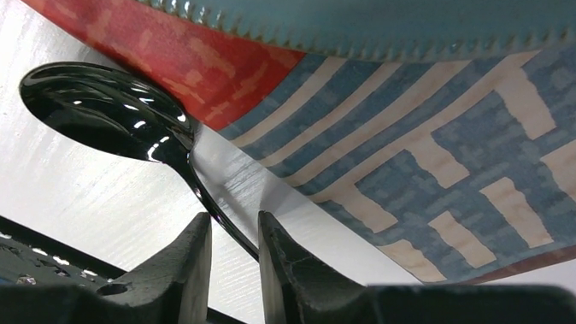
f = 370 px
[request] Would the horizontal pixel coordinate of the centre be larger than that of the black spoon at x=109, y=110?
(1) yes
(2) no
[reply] (1)
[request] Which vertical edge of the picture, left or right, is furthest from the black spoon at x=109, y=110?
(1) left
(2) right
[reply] (2)
